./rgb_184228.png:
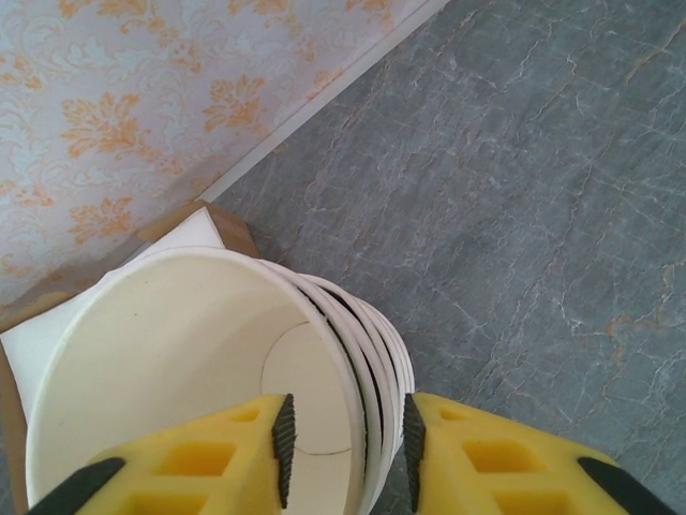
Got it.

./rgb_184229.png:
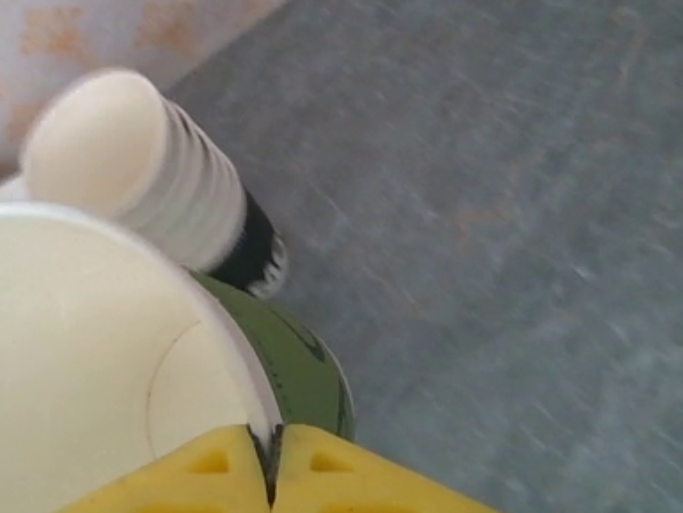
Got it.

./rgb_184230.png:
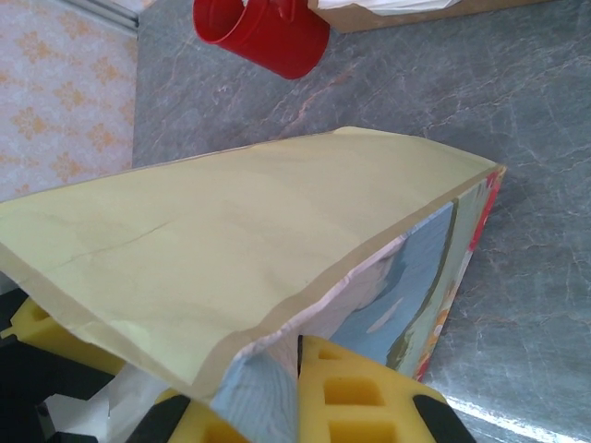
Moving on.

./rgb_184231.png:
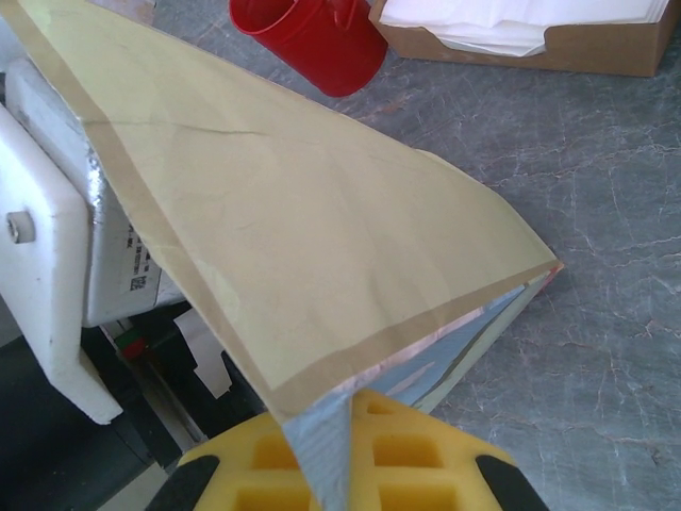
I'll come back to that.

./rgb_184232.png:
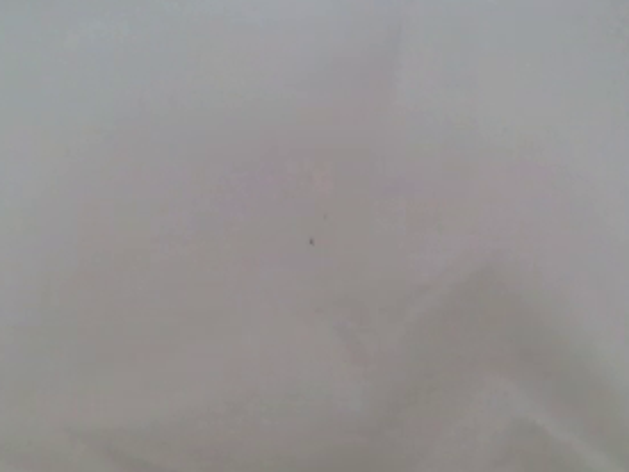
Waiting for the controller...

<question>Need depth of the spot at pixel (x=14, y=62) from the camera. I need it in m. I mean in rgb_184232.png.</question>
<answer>Roughly 0.154 metres from the viewpoint.</answer>
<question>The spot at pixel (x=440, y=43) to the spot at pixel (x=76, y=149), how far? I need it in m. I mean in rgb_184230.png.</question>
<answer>Best guess: 0.701 metres.</answer>
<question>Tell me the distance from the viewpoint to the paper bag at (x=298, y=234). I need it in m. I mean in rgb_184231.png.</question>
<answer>0.078 metres.</answer>
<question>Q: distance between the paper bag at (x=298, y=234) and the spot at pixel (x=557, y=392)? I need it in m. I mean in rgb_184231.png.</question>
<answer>Best guess: 0.266 metres.</answer>
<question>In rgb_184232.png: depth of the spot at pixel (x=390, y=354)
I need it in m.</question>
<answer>Approximately 0.131 metres.</answer>
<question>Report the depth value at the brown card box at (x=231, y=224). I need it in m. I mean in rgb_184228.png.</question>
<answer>I'd say 0.315 metres.</answer>
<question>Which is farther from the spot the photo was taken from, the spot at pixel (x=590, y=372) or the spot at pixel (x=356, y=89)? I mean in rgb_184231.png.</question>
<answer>Farther: the spot at pixel (x=356, y=89)</answer>
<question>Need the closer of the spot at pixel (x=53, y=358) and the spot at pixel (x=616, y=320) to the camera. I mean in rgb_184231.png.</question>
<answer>The spot at pixel (x=53, y=358), by the look of it.</answer>
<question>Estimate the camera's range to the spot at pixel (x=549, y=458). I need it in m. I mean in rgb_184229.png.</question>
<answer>It's roughly 0.408 metres from the lens.</answer>
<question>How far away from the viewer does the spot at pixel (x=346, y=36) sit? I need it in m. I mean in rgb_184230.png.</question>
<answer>Somewhere near 0.390 metres.</answer>
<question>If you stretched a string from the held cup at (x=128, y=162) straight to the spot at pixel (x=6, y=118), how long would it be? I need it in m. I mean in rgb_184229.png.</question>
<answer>roughly 0.306 metres</answer>
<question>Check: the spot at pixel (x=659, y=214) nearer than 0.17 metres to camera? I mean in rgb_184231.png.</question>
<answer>Nope.</answer>
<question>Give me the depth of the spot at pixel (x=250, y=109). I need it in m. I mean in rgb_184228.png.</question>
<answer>0.341 metres or so.</answer>
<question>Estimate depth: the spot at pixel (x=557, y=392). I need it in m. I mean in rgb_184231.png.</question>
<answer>It's roughly 0.275 metres from the lens.</answer>
